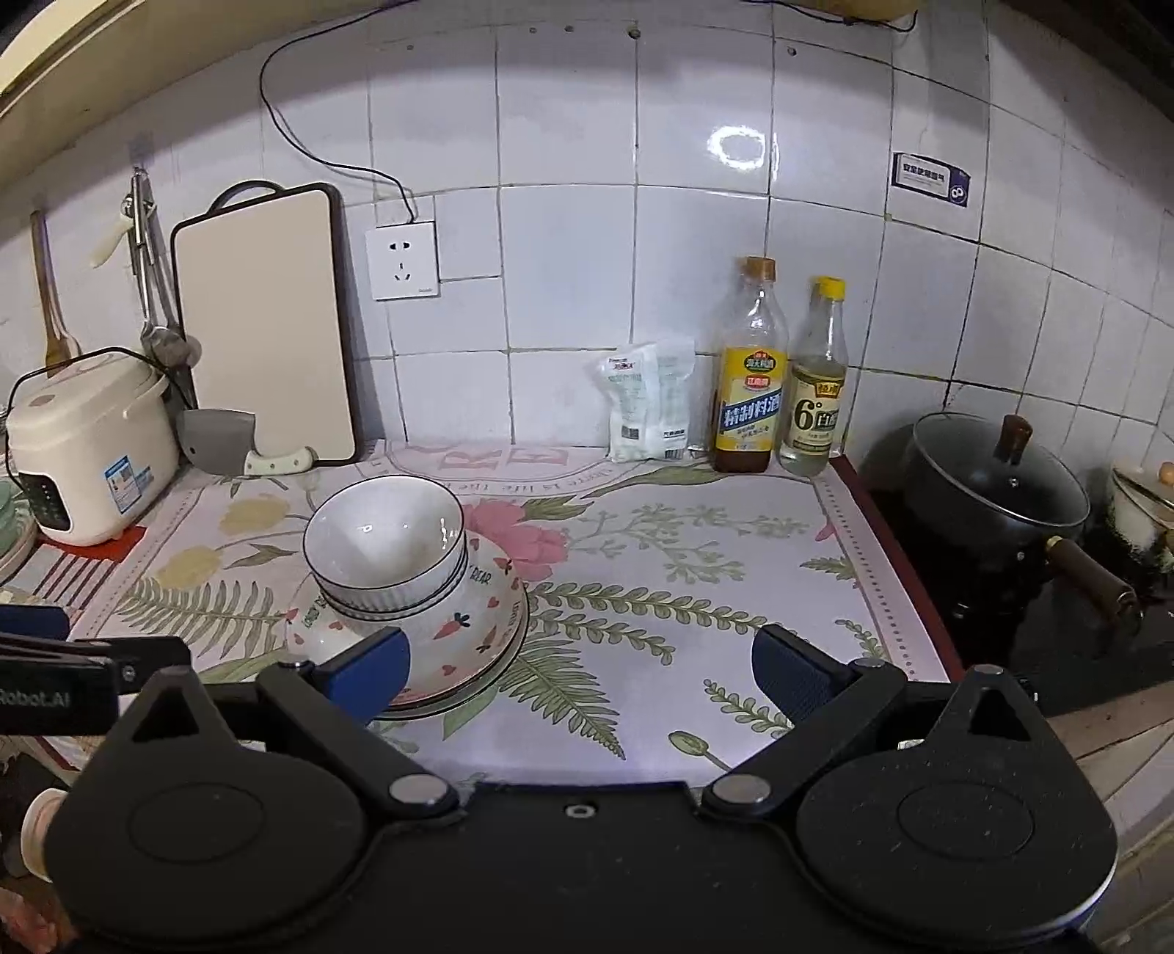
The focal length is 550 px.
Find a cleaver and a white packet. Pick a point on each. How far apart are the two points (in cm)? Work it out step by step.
Cleaver: at (213, 439), depth ~ 65.7 cm
White packet: at (646, 379), depth ~ 62.9 cm
Gap in the image plane ~ 60.7 cm
Depth gap = 65.7 - 62.9 = 2.8 cm
Distance = sqrt(gap in the image plane**2 + depth gap**2) = sqrt(60.7**2 + 2.8**2) = 60.8 cm
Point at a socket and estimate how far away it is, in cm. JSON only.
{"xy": [401, 253], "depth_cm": 57.4}
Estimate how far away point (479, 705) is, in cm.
39.5
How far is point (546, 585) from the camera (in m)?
0.506
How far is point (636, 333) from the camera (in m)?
0.631
